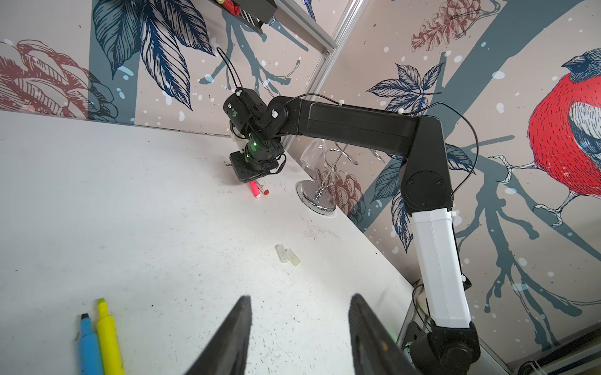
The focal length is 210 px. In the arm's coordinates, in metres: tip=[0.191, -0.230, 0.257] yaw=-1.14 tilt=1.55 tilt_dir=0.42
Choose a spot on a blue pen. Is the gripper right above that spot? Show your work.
Blue pen: pixel (90, 360)
Going straight down, the gripper lands: below the image
Gap right in the image ≈ -0.103 m
Gap up in the image ≈ 0.049 m
Image right, in the arm's axes = (cos(yaw), sin(yaw)) = (cos(-1.14), sin(-1.14)) = (0.418, -0.909)
Image up, in the arm's axes = (-sin(yaw), cos(yaw)) = (0.909, 0.418)
Move = gap right * image right + gap up * image up = -0.103 * (0.418, -0.909) + 0.049 * (0.909, 0.418) = (0.001, 0.114) m
Target = tip + move = (0.191, -0.230) + (0.001, 0.114) = (0.192, -0.116) m
Length of the move = sqrt(0.001^2 + 0.114^2) = 0.114 m
Lined up (within 0.02 m)? 0.114 >= 0.02, so no
